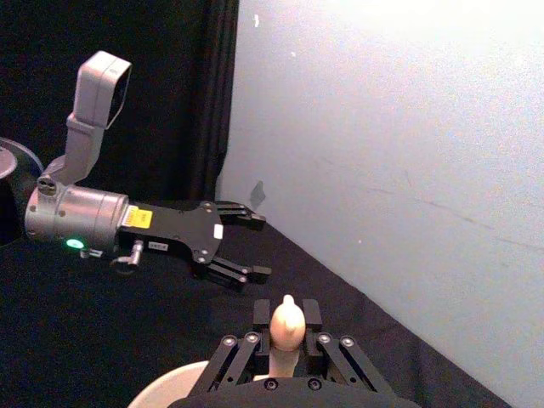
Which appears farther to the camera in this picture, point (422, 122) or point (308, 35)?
point (308, 35)

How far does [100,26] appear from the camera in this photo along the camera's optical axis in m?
0.773

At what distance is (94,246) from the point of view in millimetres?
312

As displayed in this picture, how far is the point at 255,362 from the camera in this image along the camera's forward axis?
13.0 cm

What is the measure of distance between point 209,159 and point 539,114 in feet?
2.512

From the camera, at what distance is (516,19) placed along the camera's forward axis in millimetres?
361

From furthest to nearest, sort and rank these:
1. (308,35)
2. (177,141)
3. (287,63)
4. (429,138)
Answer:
(177,141) → (287,63) → (308,35) → (429,138)

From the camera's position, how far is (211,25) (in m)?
0.882

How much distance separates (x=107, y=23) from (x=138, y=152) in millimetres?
313

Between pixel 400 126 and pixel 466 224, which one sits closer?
pixel 466 224

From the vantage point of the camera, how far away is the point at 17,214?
0.293 m

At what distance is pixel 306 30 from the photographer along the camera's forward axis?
0.658 meters

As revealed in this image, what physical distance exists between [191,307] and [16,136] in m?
0.650

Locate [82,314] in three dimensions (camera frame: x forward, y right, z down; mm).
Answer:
(386, -218, 129)

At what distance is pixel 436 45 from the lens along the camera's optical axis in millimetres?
436

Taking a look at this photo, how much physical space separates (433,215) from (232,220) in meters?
0.270

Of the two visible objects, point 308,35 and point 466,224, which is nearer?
point 466,224

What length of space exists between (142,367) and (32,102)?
714 mm

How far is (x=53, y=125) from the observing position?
2.599ft

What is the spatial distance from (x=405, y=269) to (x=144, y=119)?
73.8cm

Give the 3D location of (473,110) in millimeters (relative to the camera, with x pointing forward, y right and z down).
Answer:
(401, 245, -114)

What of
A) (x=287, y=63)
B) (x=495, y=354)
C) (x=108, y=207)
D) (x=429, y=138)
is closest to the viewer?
(x=108, y=207)

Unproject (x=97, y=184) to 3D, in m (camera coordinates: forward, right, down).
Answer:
(0.881, -0.458, -0.051)
